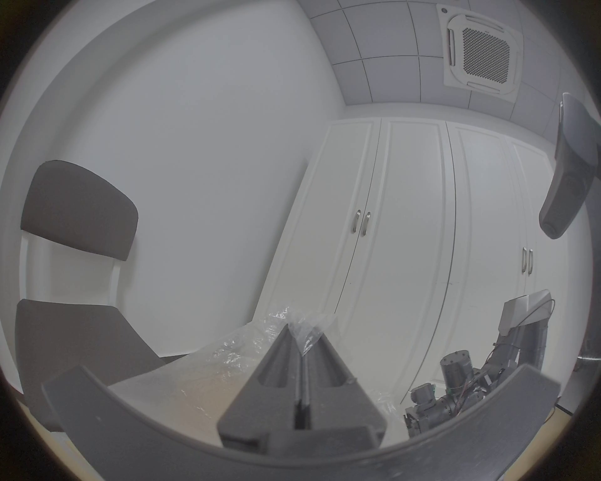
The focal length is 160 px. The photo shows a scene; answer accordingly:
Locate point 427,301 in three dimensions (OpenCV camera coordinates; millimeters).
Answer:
(470, 226, 483)

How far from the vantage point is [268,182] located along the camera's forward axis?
3.218 feet

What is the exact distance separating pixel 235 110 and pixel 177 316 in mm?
1073

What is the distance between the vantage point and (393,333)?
507mm

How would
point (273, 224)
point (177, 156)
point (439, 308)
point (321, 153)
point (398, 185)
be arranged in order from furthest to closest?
point (273, 224), point (321, 153), point (398, 185), point (177, 156), point (439, 308)

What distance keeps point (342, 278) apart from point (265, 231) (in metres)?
0.611

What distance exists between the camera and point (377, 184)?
0.705 metres

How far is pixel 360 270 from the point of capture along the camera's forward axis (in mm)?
637

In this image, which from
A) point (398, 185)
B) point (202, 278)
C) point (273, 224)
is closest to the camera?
point (398, 185)

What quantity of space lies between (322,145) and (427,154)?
24.38 inches

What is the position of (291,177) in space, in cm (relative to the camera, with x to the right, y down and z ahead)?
(-6.4, -46.9, 115.5)

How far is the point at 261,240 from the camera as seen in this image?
104.1cm

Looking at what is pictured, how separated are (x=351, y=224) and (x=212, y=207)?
66.1 centimetres

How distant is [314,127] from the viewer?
1248mm

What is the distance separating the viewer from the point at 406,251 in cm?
57.3

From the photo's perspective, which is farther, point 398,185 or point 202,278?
point 202,278

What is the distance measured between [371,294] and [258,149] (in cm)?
94.1

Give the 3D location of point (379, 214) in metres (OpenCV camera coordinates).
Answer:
(0.349, -0.114, 0.665)

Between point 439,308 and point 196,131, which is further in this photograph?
point 196,131

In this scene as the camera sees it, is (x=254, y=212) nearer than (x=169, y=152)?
No

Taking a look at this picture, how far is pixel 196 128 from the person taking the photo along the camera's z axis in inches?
21.12

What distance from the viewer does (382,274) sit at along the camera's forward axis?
0.594 m

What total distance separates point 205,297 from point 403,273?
95.0cm
